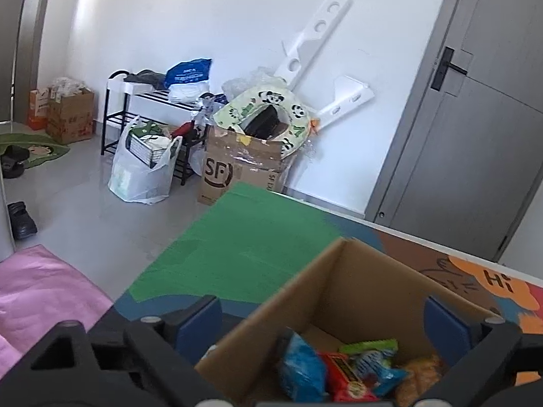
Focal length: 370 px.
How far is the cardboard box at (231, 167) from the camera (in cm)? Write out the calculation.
Physical size: about 39.7 cm
Endpoints: (202, 164), (283, 175)
Size in pixels = sqrt((283 - 202)^2 + (175 - 164)^2) = 82 px
Depth = focal length * physical size / size in pixels = 370 * 39.7 / 82 = 179.1 cm
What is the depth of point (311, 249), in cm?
45.8
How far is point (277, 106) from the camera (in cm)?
158.2
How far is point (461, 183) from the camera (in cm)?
191.2
